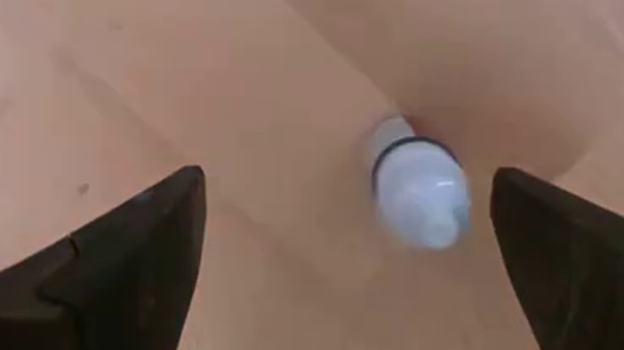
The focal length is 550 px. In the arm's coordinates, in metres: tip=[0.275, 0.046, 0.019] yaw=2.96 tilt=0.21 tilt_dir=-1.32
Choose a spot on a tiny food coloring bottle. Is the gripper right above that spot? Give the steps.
Tiny food coloring bottle: pixel (416, 190)
Where the gripper would land: (360, 152)
Offset right in the image ≈ 0.010 m
Offset up in the image ≈ 0.001 m
Image right, in the arm's axes = (cos(yaw), sin(yaw)) = (cos(2.96), sin(2.96)) = (-0.984, 0.181)
Image up, in the arm's axes = (-sin(yaw), cos(yaw)) = (-0.181, -0.984)
Move = offset right × image right + offset up × image up = 0.010 × (-0.984, 0.181) + 0.001 × (-0.181, -0.984) = (-0.010, 0.001) m
Goal = tip + move = (0.275, 0.046) + (-0.010, 0.001) = (0.265, 0.047) m
Length of the move = √((-0.010)² + 0.001²) = 0.010 m
Lined up (within 0.02 m)? 0.010 < 0.02, so yes
